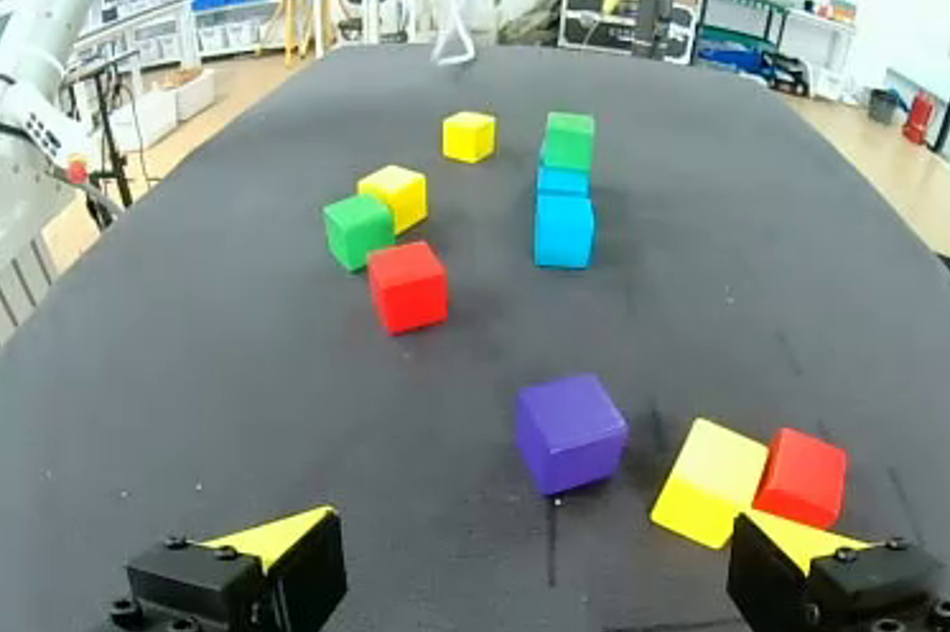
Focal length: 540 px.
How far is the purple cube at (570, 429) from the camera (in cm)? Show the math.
Real size: about 4.0 cm
Edge pixels: (555, 381), (588, 485)
Apparent size = sqrt((588 - 555)^2 + (485 - 381)^2) = 109 px
Depth = focal length * real size / apparent size = 540 * 4.0 / 109 = 19.8 cm
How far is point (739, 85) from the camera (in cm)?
71.5
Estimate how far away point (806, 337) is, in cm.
27.7
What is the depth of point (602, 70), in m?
0.666
